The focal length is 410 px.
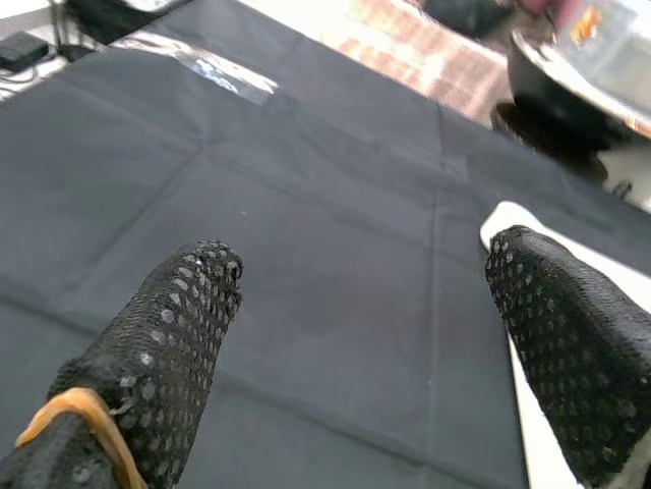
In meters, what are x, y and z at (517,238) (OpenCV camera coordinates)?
(0.041, 0.000, 0.089)

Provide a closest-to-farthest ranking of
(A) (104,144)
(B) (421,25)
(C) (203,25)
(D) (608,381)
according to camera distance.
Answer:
1. (D) (608,381)
2. (A) (104,144)
3. (C) (203,25)
4. (B) (421,25)

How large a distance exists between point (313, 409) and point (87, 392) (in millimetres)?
202

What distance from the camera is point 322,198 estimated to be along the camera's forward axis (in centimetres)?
37.8

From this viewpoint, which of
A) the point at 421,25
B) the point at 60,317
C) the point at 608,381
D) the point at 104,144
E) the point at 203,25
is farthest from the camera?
the point at 421,25

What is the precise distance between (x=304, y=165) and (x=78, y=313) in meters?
0.240

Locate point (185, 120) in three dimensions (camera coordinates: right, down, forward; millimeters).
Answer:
(-130, -107, 367)

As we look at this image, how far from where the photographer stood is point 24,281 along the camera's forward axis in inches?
8.49

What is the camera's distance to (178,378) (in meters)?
0.065

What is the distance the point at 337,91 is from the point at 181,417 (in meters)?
0.520

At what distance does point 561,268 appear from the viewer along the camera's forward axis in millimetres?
76

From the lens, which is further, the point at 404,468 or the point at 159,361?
the point at 404,468

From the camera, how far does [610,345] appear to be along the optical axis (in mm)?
61

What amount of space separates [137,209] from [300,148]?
184 millimetres

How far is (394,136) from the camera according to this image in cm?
51.1

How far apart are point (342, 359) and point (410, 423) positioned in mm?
59

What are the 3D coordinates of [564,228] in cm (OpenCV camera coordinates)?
(29.7, -1.2, 51.2)

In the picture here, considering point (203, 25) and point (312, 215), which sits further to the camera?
point (203, 25)

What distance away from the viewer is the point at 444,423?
0.896 feet

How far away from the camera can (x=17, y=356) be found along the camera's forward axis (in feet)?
0.632

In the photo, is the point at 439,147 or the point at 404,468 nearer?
the point at 404,468

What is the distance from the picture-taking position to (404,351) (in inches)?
11.80
